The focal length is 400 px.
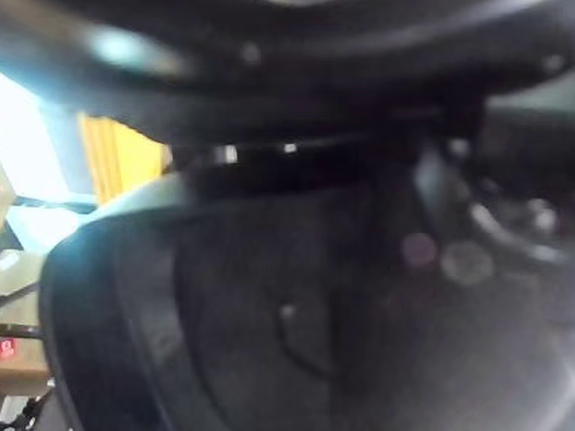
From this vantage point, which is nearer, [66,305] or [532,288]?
[66,305]

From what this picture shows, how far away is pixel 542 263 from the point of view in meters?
0.069

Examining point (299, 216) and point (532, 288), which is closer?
point (299, 216)

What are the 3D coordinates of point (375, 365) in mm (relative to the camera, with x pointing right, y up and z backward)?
(18, -31, -81)

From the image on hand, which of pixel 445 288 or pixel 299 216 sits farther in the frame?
pixel 445 288

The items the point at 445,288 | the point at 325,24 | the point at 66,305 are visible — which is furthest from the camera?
the point at 445,288

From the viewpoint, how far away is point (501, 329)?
102 mm

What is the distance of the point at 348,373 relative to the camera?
3.23 inches

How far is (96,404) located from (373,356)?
0.191ft

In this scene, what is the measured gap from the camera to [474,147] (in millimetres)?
64

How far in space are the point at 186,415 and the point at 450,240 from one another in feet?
0.246

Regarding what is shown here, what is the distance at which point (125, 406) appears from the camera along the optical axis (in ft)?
0.281

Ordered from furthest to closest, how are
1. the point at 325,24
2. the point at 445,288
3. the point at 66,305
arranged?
the point at 445,288 > the point at 66,305 > the point at 325,24

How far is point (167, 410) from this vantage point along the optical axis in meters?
0.090

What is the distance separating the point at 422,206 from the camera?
0.094 m

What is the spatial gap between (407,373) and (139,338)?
0.057 metres

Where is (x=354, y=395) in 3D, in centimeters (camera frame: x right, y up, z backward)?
(1.4, -3.8, -8.3)

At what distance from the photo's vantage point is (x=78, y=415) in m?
0.079

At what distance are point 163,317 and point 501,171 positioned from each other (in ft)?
0.238

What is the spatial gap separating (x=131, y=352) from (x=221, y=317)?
21 mm

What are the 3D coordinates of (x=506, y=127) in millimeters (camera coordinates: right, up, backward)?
(33, 13, -62)

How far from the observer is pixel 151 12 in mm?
55
